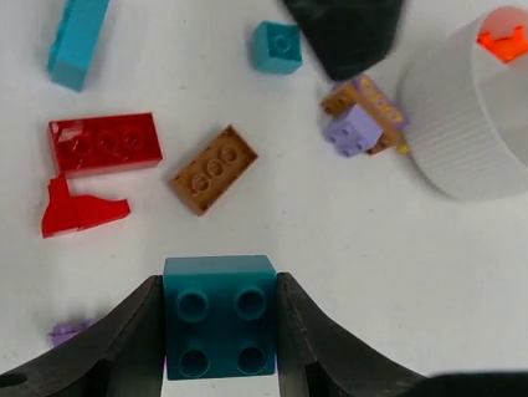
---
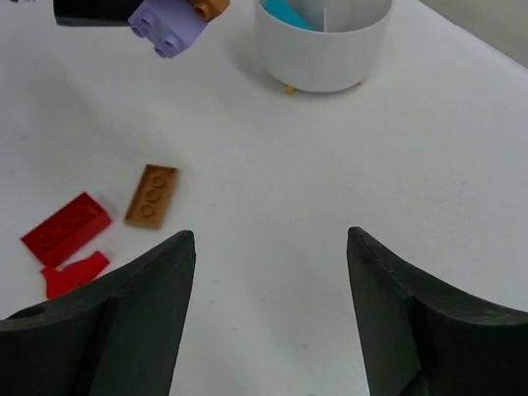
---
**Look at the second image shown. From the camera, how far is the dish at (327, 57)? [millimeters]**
386 millimetres.

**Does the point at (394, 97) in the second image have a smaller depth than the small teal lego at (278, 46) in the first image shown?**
No.

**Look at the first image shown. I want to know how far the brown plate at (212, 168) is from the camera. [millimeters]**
344 millimetres.

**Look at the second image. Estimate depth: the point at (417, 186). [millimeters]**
386 millimetres.

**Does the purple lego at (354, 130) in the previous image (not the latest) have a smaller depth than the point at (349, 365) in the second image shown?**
No.

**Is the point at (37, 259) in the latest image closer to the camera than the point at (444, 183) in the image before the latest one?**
Yes.

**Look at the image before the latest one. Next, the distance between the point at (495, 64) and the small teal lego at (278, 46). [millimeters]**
164 millimetres.

